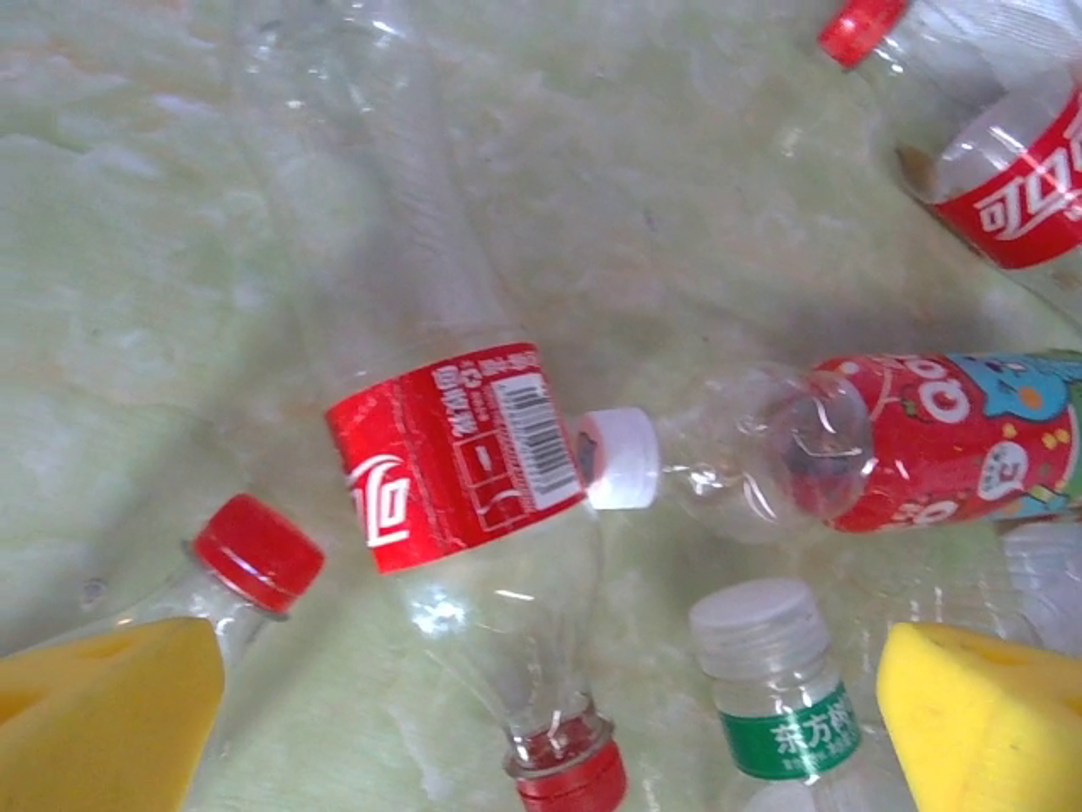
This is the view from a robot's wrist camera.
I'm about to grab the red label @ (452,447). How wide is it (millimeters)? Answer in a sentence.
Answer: The estimated width of the red label @ (452,447) is 55 mm.
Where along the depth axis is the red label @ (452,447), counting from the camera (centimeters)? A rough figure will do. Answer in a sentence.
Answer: The distance from the camera to the red label @ (452,447) is 16 cm.
